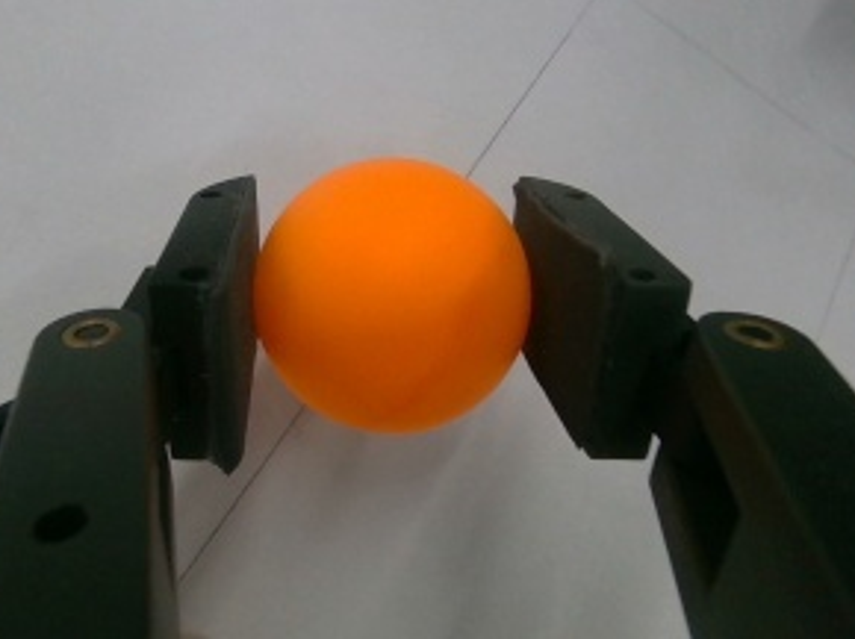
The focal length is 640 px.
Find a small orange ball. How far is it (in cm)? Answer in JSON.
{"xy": [393, 292], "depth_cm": 7.9}
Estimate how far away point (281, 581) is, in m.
0.112
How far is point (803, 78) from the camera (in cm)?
18.1
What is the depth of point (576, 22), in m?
0.170
